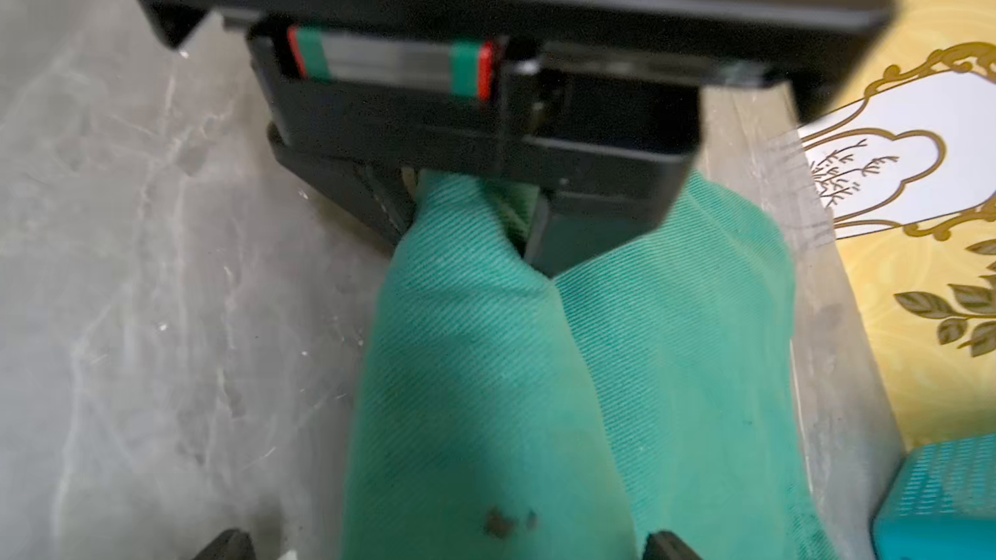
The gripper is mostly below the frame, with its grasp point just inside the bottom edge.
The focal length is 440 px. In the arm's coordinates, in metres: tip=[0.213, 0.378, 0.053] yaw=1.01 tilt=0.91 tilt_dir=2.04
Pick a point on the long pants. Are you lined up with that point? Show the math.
Long pants: at (479, 417)
Spot straight below the gripper: (435, 552)
Gap right in the picture: about 0.002 m
Gap up in the picture: about 0.026 m
Picture right, in the arm's axes = (cos(yaw), sin(yaw)) = (cos(1.01), sin(1.01)) = (0.532, 0.847)
Picture up, in the arm's axes = (-sin(yaw), cos(yaw)) = (-0.847, 0.532)
Move = gap right * picture right + gap up * picture up = 0.002 * (0.532, 0.847) + 0.026 * (-0.847, 0.532) = (-0.021, 0.016) m
Target = tip + move = (0.213, 0.378) + (-0.021, 0.016) = (0.192, 0.394) m
Length of the move = sqrt((-0.021)^2 + 0.016^2) = 0.026 m
Lined up (within 0.02 m)? 0.026 >= 0.02, so no
